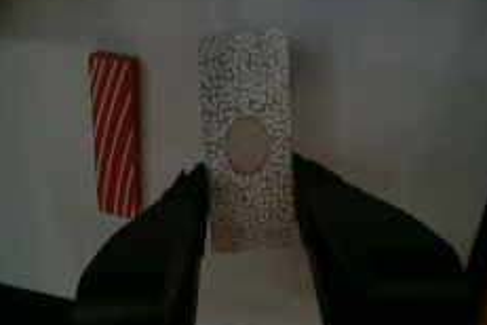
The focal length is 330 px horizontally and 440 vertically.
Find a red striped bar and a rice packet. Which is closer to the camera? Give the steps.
Red striped bar: at (114, 129), depth ≈ 19.6 cm
Rice packet: at (243, 138), depth ≈ 13.2 cm
Depths: 13.2 < 19.6
Closer: rice packet
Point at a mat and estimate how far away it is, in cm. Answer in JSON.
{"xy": [382, 100], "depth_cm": 17.1}
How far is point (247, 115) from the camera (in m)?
0.131
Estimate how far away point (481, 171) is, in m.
0.170
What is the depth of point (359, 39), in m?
0.166
